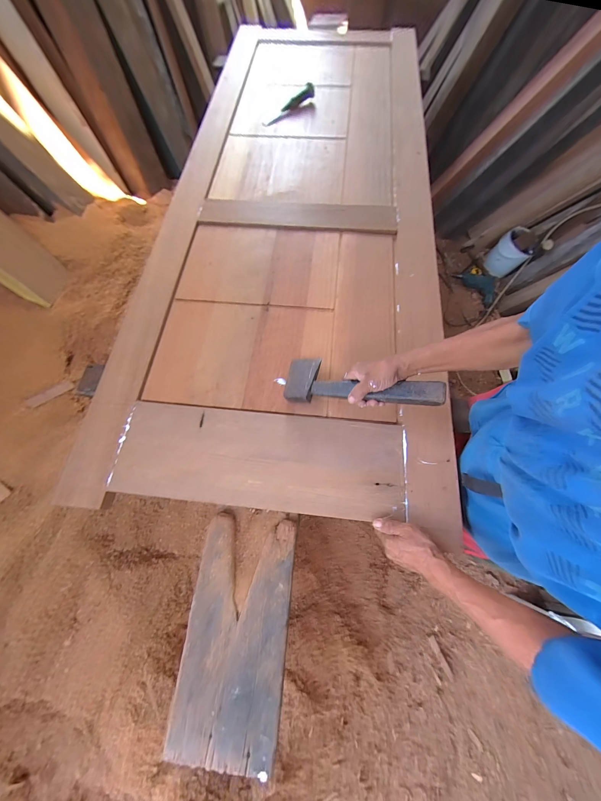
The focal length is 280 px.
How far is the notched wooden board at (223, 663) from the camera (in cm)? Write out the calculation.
Endpoints: (285, 518), (246, 778)
Real span: about 49.5 cm
Span in the image = sqrt((285 - 246)^2 + (778 - 518)^2) = 263 px
Distance = focal length * real span / span in the image = 280 * 49.5 / 263 = 52.7 cm
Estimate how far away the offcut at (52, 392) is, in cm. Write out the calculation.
Endpoints: (26, 406), (73, 382)
Real span: about 14.2 cm
Span in the image = sqrt((73 - 26)^2 + (406 - 382)^2) = 53 px
Distance = focal length * real span / span in the image = 280 * 14.2 / 53 = 75.0 cm
